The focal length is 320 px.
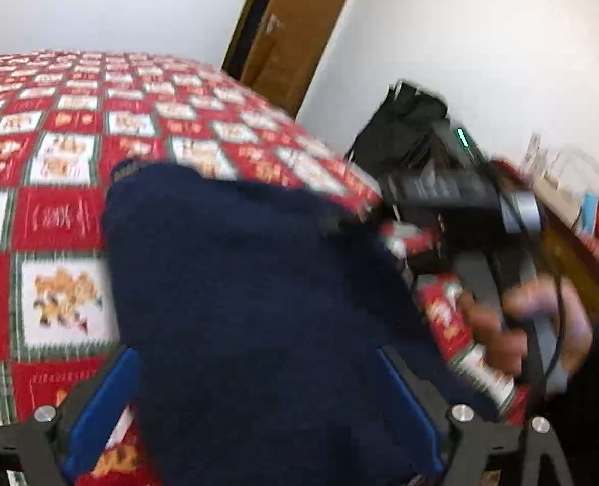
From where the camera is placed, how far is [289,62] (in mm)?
2065

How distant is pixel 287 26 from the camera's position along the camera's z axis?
1974 millimetres

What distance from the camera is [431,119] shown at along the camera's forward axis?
1764 millimetres

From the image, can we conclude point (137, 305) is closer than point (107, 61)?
Yes

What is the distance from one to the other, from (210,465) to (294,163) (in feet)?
1.553

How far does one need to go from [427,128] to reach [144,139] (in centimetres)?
182.1

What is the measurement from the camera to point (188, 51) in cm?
189.5

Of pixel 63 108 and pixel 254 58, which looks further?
pixel 254 58

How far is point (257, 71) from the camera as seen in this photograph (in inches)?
83.46

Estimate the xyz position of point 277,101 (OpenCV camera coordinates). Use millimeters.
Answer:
(-137, -1057, 2174)

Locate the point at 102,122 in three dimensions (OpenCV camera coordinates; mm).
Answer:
(-295, -195, 390)

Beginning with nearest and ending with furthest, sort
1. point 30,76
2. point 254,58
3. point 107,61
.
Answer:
1. point 30,76
2. point 107,61
3. point 254,58

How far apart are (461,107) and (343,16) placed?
1452 mm

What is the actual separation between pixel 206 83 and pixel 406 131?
1.502 meters

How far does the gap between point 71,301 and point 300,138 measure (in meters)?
0.600

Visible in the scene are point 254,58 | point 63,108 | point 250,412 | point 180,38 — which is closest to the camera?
point 250,412

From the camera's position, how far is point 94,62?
2.426 ft

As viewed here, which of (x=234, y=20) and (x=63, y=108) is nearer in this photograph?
(x=63, y=108)

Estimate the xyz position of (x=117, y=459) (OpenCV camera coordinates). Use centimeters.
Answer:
(-9.3, 11.6, 11.6)

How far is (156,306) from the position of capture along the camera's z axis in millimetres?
172

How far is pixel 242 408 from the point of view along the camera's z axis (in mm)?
150

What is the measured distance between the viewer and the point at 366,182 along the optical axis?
626 millimetres

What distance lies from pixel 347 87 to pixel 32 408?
2788 millimetres
